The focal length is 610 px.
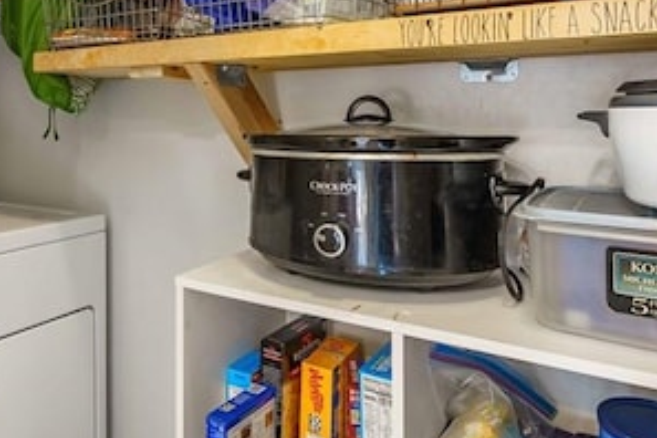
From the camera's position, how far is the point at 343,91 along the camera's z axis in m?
1.19

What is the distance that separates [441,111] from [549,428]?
532 mm

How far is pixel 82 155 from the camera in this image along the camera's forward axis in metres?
1.49

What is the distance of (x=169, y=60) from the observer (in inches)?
37.4

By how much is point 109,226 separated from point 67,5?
0.58 metres

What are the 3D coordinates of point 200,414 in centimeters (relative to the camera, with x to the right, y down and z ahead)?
(-23, 32, 106)

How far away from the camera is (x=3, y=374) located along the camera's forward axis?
1.18m

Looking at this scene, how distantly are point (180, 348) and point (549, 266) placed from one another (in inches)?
22.2

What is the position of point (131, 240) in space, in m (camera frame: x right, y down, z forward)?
(-0.49, 0.05, 1.47)

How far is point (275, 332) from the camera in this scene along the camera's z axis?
1.22 meters

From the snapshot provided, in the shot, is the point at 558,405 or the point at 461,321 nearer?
the point at 461,321

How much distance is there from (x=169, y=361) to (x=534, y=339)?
929mm

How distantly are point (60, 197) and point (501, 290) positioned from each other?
112 centimetres

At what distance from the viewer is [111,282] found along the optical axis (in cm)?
151

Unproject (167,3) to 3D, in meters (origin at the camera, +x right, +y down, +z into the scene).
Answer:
(-0.30, -0.40, 1.04)

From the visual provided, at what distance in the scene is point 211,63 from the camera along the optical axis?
968 mm

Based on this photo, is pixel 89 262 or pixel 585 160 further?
pixel 89 262

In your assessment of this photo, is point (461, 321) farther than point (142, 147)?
No

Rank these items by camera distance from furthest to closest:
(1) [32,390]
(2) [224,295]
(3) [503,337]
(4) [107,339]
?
(4) [107,339] → (1) [32,390] → (2) [224,295] → (3) [503,337]

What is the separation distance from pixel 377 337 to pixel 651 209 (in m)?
0.58

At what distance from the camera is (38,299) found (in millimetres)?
1249

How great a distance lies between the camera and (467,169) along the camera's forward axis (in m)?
0.89

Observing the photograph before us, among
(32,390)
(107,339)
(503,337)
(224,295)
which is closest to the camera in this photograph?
(503,337)
